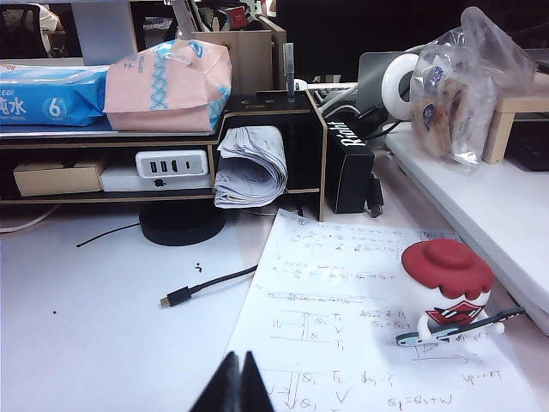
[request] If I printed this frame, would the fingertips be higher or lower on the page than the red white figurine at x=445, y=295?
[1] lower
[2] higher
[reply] [1]
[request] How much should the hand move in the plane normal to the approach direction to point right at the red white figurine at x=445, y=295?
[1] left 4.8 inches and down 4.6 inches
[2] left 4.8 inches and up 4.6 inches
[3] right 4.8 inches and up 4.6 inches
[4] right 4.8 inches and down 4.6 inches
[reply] [4]
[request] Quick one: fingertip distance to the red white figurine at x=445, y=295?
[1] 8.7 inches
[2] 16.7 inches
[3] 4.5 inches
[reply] [1]
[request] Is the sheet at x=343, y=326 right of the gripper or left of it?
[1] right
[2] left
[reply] [1]
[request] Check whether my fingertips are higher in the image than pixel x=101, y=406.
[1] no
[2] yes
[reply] [2]
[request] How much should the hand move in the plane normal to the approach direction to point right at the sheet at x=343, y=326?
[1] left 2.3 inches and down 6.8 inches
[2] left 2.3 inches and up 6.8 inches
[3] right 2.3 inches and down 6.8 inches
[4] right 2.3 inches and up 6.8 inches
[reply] [3]
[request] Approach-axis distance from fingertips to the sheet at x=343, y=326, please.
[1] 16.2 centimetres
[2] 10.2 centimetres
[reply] [1]
